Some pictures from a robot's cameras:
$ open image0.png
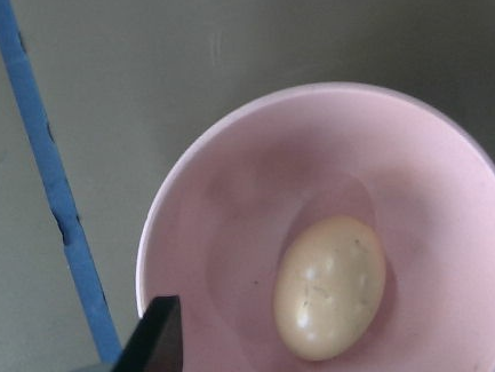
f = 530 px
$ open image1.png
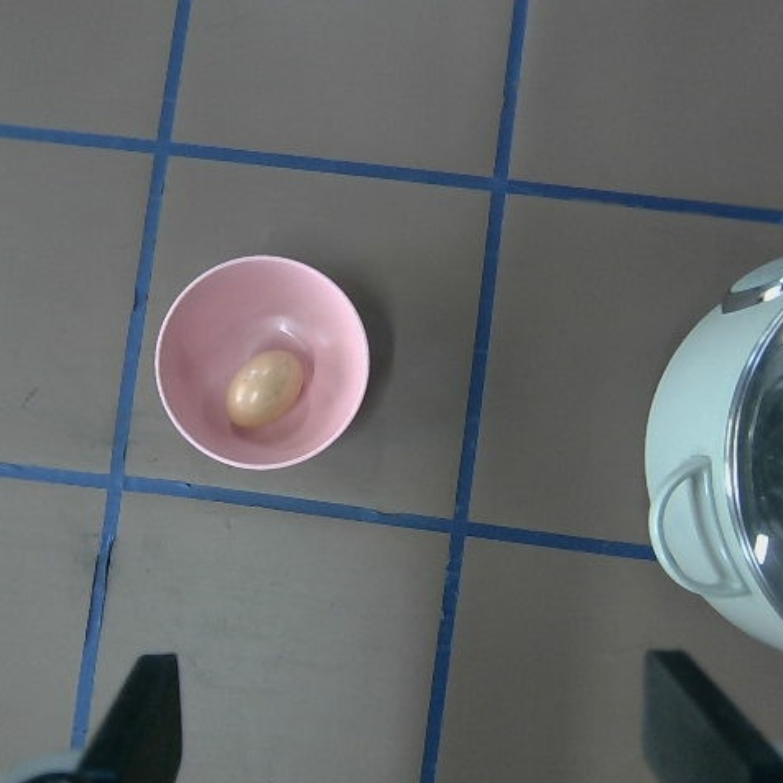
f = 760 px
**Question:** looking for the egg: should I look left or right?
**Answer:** left

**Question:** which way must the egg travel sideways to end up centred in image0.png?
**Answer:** left

